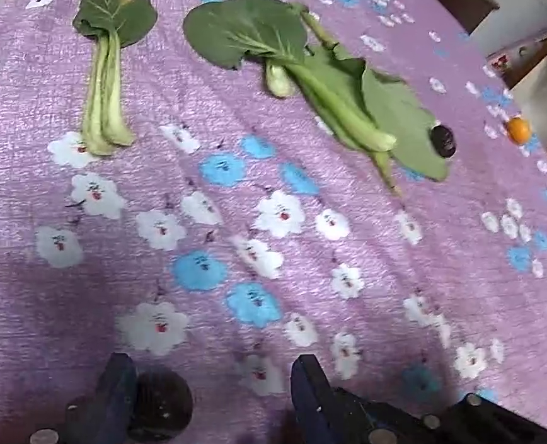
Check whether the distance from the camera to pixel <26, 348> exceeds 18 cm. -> no
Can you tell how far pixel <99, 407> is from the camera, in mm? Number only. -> 83
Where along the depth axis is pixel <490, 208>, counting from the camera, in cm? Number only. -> 29.8
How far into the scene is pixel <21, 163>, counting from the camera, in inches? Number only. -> 5.9
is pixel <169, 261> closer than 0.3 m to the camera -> yes
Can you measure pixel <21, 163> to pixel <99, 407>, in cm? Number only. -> 12.3
